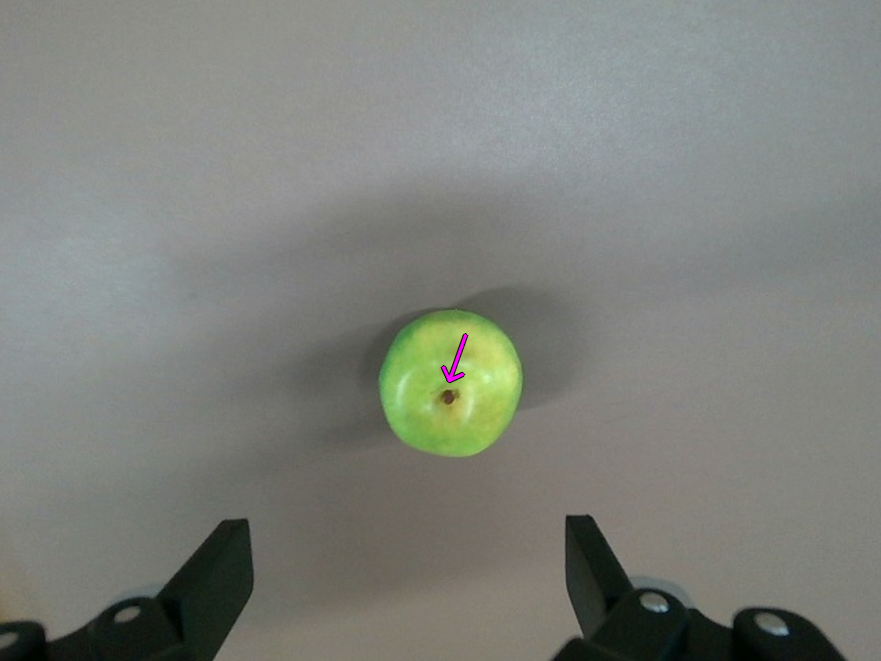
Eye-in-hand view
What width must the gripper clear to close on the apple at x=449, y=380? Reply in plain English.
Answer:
About 0.077 metres, judging by the image.
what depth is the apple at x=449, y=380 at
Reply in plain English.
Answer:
Its depth is about 0.283 metres.
